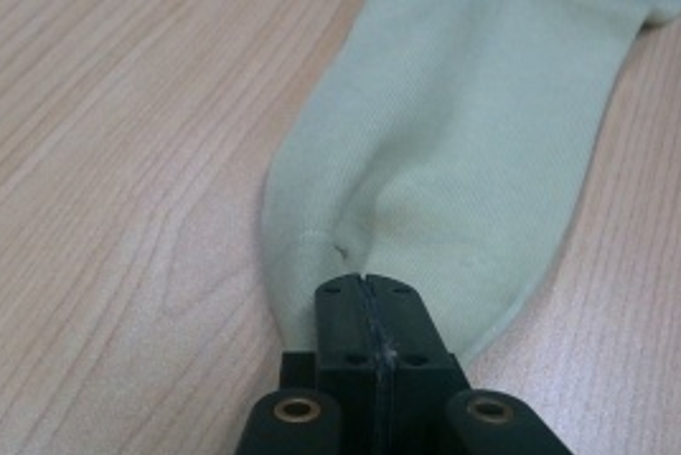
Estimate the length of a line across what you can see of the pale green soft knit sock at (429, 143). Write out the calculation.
Real size ≈ 7.2 cm
Endpoints: (318, 86), (571, 218)
Apparent size = √((571 - 318)² + (218 - 86)²) = 285 px
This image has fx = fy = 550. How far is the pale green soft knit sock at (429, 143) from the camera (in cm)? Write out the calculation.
Depth = focal length × real size / apparent size = 550 × 7.2 / 285 = 13.9 cm
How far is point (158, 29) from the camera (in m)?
0.161
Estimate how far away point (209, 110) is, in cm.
14.6
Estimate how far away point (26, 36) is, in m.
0.158
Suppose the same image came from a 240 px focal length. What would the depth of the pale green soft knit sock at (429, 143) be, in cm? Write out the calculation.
Depth = focal length × real size / apparent size = 240 × 7.2 / 285 = 6.1 cm
